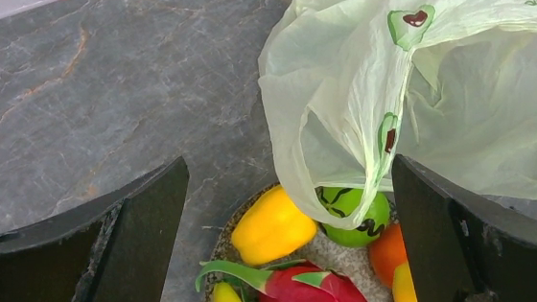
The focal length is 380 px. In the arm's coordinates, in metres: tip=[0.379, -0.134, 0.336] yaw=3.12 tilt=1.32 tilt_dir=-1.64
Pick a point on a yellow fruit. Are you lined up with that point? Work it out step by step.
Yellow fruit: at (268, 223)
Spot straight below the gripper: (247, 245)
Gap right in the picture ~ 0.021 m
Gap up in the picture ~ 0.020 m
Picture right, in the arm's axes = (cos(yaw), sin(yaw)) = (cos(3.12), sin(3.12)) = (-1.000, 0.022)
Picture up, in the arm's axes = (-sin(yaw), cos(yaw)) = (-0.022, -1.000)
Move = gap right * picture right + gap up * picture up = 0.021 * (-1.000, 0.022) + 0.020 * (-0.022, -1.000) = (-0.021, -0.020) m
Goal = tip + move = (0.379, -0.134) + (-0.021, -0.020) = (0.358, -0.154) m
Distance to move = sqrt((-0.021)**2 + (-0.020)**2) = 0.029 m
Lined up (within 0.02 m)? 0.029 >= 0.02, so no
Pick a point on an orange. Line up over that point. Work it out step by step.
Orange: at (387, 252)
Spot straight below the gripper: (247, 245)
Gap right in the picture ~ 0.155 m
Gap up in the picture ~ -0.005 m
Picture right, in the arm's axes = (cos(yaw), sin(yaw)) = (cos(3.12), sin(3.12)) = (-1.000, 0.022)
Picture up, in the arm's axes = (-sin(yaw), cos(yaw)) = (-0.022, -1.000)
Move = gap right * picture right + gap up * picture up = 0.155 * (-1.000, 0.022) + (-0.005) * (-0.022, -1.000) = (-0.155, 0.008) m
Goal = tip + move = (0.379, -0.134) + (-0.155, 0.008) = (0.224, -0.126) m
Distance to move = sqrt((-0.155)**2 + 0.008**2) = 0.155 m
Lined up before the move (within 0.02 m)? 0.155 >= 0.02, so no
